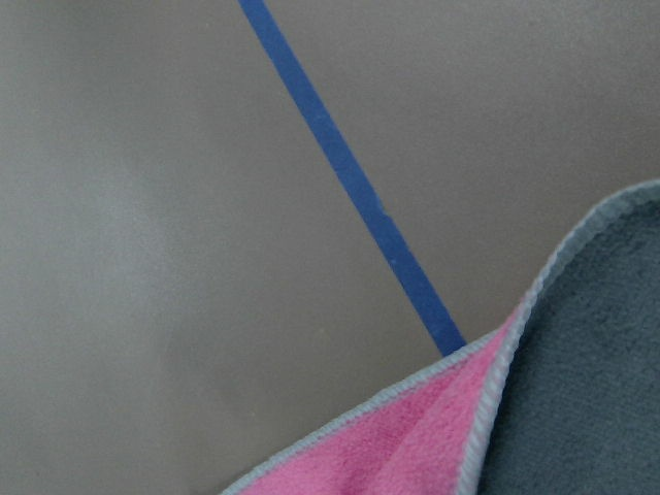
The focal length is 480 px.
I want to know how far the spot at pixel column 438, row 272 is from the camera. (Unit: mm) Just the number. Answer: 171
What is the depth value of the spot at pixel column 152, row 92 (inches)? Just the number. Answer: 9.3
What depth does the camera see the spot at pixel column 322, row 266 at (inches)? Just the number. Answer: 7.6
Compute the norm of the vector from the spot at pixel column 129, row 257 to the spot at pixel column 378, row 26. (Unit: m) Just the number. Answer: 0.164
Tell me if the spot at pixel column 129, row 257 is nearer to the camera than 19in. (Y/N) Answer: Y.
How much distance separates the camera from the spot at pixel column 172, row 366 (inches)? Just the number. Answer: 9.2
